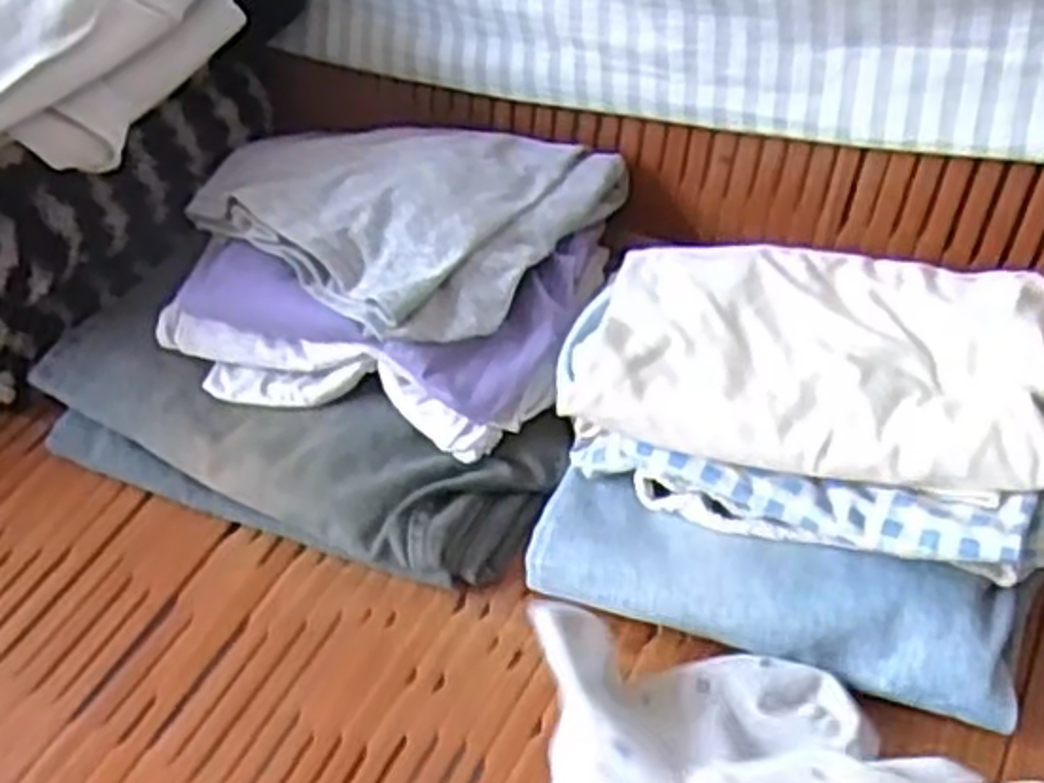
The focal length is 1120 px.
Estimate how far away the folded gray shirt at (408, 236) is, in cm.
64.0
